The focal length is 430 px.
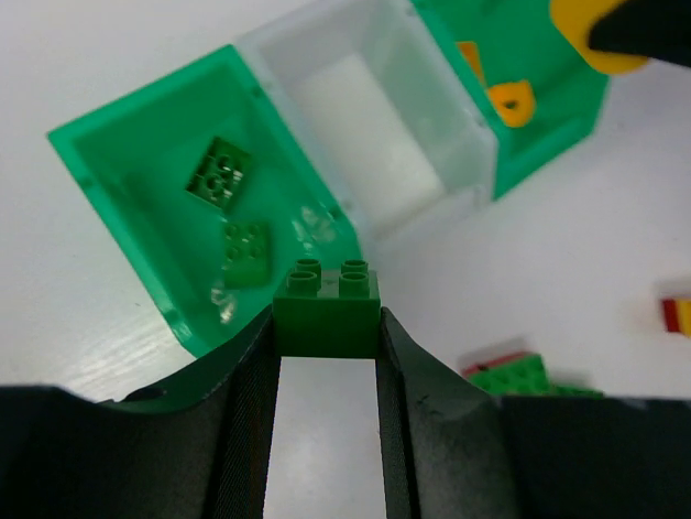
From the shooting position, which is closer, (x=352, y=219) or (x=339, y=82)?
(x=352, y=219)

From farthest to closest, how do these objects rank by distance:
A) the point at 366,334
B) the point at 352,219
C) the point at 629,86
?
the point at 629,86
the point at 352,219
the point at 366,334

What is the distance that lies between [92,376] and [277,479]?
0.153 metres

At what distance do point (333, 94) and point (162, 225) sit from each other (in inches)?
6.75

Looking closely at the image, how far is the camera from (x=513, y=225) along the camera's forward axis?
377 millimetres

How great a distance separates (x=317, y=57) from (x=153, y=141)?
0.137 metres

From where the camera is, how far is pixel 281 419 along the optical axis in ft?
1.059

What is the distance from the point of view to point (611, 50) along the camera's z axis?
21.9 centimetres

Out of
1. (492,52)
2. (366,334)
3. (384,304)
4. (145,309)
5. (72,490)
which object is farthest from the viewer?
(492,52)

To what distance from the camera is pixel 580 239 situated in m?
0.389

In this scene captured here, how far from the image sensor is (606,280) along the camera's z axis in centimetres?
39.0

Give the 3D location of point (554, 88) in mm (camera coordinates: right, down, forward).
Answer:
(179, -146, 366)

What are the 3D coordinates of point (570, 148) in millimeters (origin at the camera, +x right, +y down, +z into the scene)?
(189, -93, 359)

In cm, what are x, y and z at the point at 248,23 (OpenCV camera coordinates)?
(-7.9, -19.1, 34.8)

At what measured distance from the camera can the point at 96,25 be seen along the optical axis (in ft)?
1.064

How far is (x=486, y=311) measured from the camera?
0.364m

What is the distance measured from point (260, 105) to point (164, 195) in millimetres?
110

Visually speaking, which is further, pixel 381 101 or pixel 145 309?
pixel 381 101

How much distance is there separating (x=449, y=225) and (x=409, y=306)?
0.073 m

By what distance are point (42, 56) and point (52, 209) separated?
0.377 feet

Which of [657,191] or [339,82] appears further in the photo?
[657,191]

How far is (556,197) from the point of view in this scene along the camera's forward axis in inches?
15.30

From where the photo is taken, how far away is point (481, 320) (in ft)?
1.189
